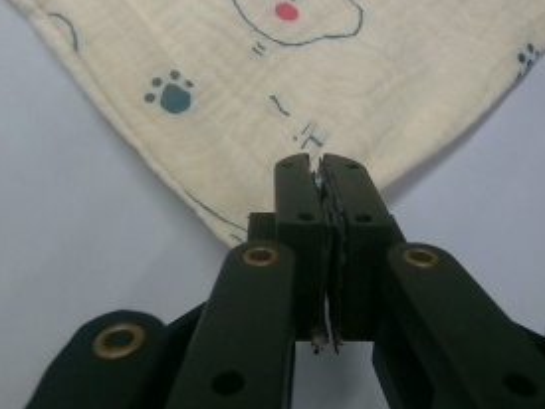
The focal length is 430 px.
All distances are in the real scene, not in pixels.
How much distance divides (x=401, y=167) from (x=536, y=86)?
0.077m

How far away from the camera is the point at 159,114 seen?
161 millimetres

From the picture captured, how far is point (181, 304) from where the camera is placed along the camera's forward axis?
0.138m

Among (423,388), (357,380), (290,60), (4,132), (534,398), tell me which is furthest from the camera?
(290,60)

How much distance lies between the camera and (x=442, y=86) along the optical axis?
177mm

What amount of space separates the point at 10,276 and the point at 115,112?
65mm

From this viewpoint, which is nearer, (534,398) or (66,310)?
(534,398)

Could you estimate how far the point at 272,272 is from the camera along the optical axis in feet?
0.244

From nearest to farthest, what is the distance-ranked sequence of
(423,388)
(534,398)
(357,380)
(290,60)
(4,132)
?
(534,398)
(423,388)
(357,380)
(4,132)
(290,60)

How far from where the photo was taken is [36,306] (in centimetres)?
13.6

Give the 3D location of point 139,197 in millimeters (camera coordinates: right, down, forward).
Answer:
(-46, -2, 150)

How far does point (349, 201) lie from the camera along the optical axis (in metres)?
0.093

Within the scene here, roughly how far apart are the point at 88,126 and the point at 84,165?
0.016 metres

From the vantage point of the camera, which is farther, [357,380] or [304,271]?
[357,380]

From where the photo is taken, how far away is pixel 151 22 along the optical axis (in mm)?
176

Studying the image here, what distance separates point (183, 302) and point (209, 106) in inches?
2.94

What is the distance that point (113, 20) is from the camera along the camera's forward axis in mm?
173

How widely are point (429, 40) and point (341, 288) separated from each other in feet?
0.471

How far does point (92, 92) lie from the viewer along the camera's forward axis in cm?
15.9

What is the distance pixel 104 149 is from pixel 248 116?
0.054 metres

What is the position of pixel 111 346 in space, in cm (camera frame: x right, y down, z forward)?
(-2.3, 2.0, 6.2)

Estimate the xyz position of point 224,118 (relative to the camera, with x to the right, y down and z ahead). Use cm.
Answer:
(-1.8, -3.3, 16.5)

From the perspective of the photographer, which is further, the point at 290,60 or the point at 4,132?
the point at 290,60
